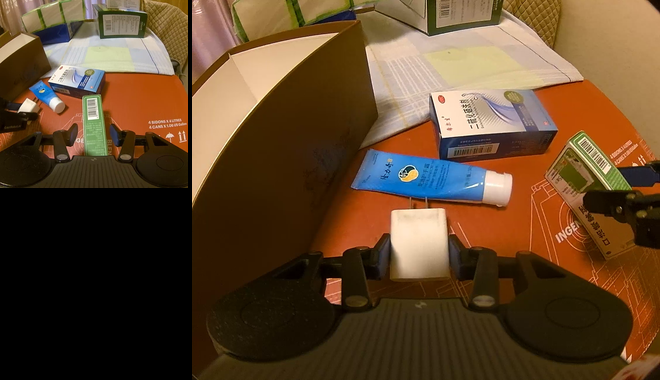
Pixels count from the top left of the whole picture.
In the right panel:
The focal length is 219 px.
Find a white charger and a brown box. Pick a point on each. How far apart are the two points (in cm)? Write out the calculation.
White charger: pixel (419, 243), depth ≈ 14.0 cm
Brown box: pixel (279, 140), depth ≈ 10.8 cm
Gap across the image ≈ 10.5 cm
Depth gap = 14.0 − 10.8 = 3.2 cm
Distance = √(gap across the image² + depth gap²) = √(10.5² + 3.2²) = 11.0 cm
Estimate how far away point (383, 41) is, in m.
0.330
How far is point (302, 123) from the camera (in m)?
0.123
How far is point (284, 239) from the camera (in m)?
0.132
